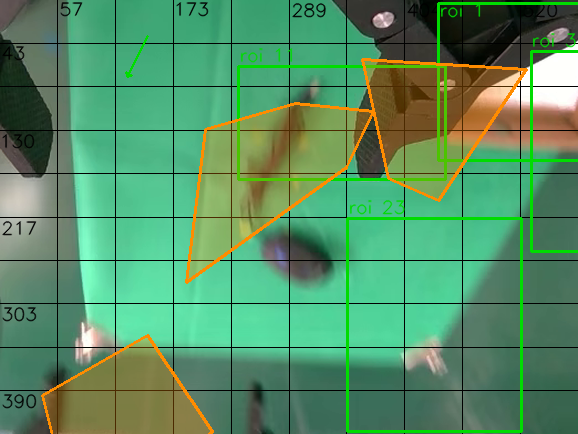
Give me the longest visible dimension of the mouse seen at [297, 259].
10 centimeters.
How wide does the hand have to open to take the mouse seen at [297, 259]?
6 centimeters.
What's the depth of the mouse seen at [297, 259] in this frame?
63 centimeters.
